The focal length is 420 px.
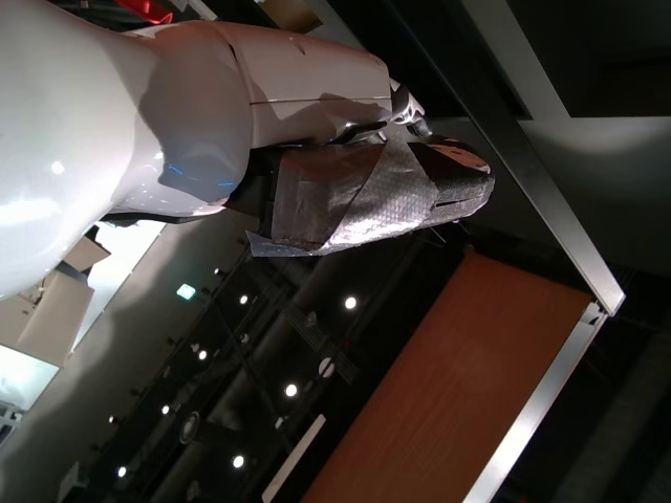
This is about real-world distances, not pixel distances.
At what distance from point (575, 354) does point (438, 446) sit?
235 mm

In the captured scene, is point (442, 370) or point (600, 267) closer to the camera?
point (600, 267)

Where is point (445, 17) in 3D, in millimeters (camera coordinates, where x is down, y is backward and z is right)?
(-173, -303, 73)

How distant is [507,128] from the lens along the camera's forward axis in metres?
0.364

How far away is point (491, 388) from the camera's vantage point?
1.958 feet

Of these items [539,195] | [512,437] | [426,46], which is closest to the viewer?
[426,46]

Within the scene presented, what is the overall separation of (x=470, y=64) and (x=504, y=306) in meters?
0.429

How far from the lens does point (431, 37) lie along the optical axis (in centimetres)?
30.3

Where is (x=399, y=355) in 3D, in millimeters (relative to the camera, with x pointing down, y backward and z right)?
(190, -756, 99)

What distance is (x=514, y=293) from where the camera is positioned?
0.650 m

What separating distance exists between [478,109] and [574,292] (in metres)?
0.351

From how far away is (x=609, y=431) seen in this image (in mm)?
2637

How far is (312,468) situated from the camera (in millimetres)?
728

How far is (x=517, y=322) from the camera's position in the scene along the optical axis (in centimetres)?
61.9

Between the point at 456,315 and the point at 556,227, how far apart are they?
30.8cm

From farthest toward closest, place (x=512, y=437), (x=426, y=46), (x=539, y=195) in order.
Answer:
(x=512, y=437) → (x=539, y=195) → (x=426, y=46)

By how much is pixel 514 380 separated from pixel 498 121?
37.8 cm

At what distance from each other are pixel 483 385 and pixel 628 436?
2675 mm

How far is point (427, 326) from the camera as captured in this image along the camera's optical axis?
0.748 metres

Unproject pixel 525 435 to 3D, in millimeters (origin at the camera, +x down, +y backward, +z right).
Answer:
(247, -555, 243)

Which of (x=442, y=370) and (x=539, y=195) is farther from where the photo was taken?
(x=442, y=370)

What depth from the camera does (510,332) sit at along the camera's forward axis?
0.620m

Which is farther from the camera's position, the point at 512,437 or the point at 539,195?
the point at 512,437
